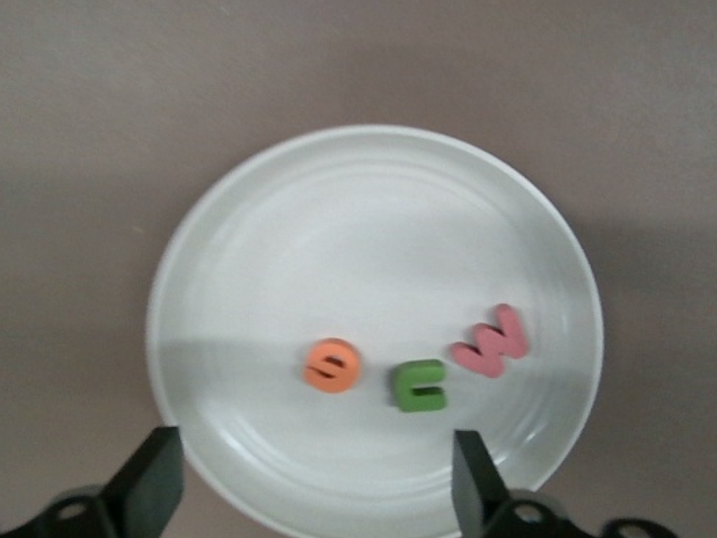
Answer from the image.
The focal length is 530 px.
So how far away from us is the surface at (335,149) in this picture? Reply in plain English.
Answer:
From the lens, the surface at (335,149) is about 22.1 cm away.
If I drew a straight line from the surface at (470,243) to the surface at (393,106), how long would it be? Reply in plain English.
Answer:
The segment joining the surface at (470,243) and the surface at (393,106) has a length of 7.0 cm.
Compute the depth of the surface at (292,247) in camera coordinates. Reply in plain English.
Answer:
The surface at (292,247) lies at roughly 24.2 cm from the camera.
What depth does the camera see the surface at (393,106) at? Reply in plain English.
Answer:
Relative to the camera, the surface at (393,106) sits at a depth of 23.1 cm.
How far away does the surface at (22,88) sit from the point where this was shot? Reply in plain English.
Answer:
The camera's distance to the surface at (22,88) comes out to 23.5 cm.
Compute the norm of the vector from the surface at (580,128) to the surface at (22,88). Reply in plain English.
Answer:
A straight line from the surface at (580,128) to the surface at (22,88) would be 25.3 cm long.
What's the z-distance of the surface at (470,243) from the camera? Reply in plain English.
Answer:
Looking through the camera, the surface at (470,243) is about 23.8 cm away.
